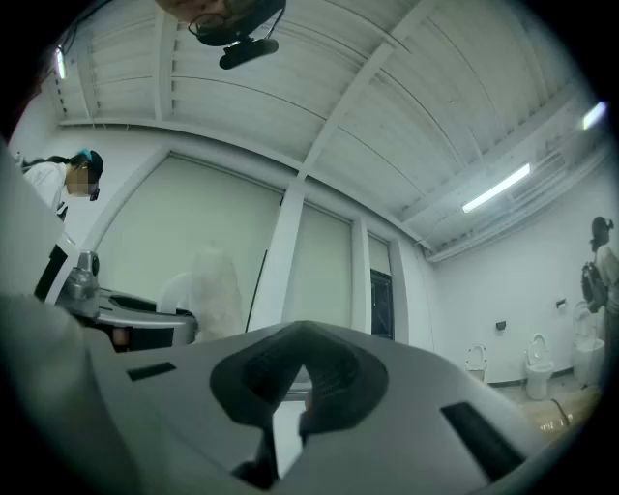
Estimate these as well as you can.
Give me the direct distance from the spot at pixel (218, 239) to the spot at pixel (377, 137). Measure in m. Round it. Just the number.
1.9
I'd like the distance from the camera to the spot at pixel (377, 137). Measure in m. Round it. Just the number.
1.2
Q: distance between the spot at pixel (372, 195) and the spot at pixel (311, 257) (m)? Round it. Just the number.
1.3
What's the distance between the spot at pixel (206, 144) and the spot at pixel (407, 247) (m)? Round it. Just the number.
3.2
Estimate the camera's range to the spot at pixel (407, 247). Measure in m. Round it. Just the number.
2.3
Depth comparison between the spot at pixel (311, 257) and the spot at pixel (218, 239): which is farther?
spot at pixel (311, 257)
